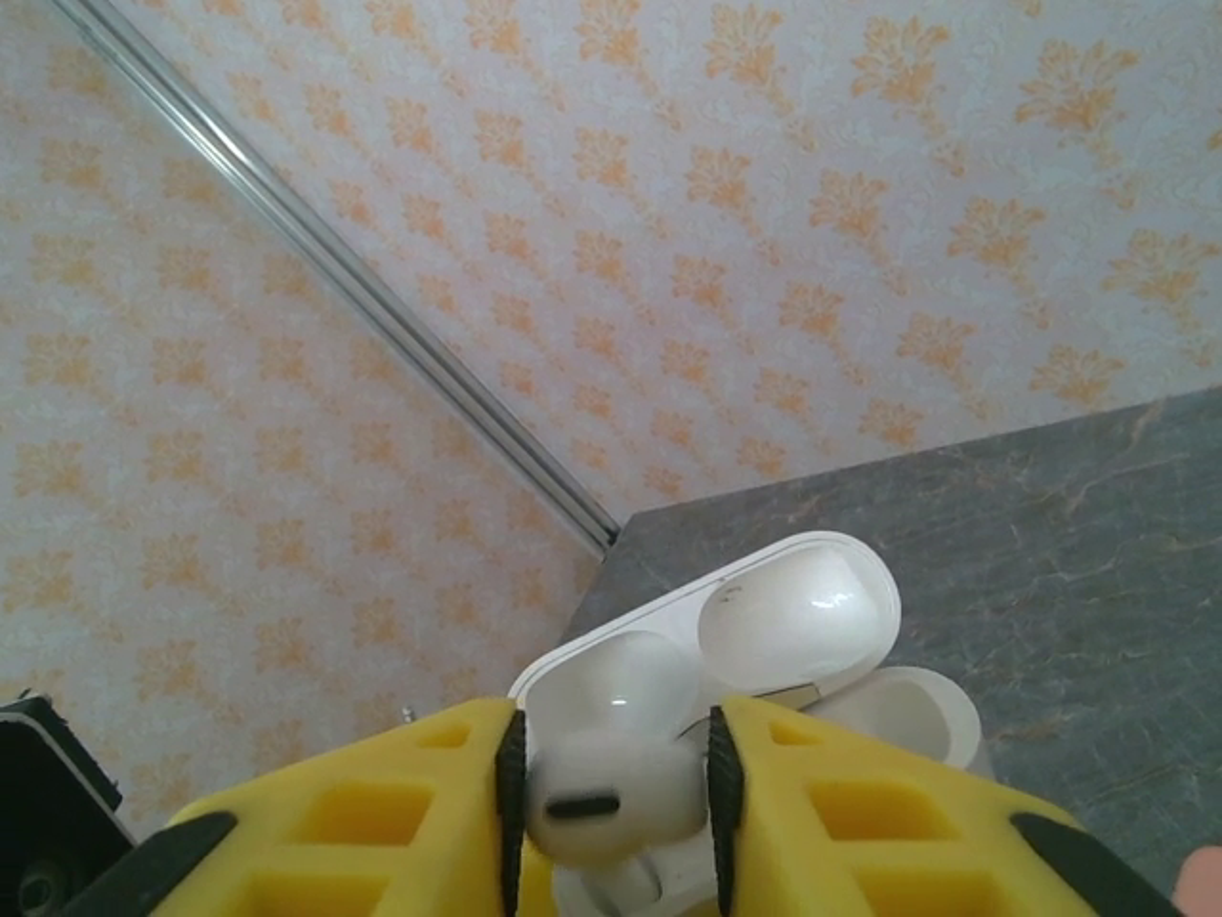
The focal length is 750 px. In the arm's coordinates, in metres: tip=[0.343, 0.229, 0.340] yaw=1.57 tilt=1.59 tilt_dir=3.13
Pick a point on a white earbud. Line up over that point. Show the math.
White earbud: pixel (611, 793)
Going straight down, the gripper lands at: (621, 733)
Error right in the picture ≈ 0.000 m
Error up in the picture ≈ -0.010 m
Picture right, in the arm's axes = (cos(yaw), sin(yaw)) = (cos(1.57), sin(1.57)) = (0.001, 1.000)
Picture up, in the arm's axes = (-sin(yaw), cos(yaw)) = (-1.000, 0.001)
Move = error right × picture right + error up × picture up = 0.000 × (0.001, 1.000) + (-0.010) × (-1.000, 0.001) = (0.010, 0.000) m
New position = tip + move = (0.343, 0.229) + (0.010, 0.000) = (0.353, 0.229) m
Length of the move = √(0.010² + 0.000²) = 0.010 m
Lined up before the move (within 0.02 m)? 0.010 < 0.02, so yes
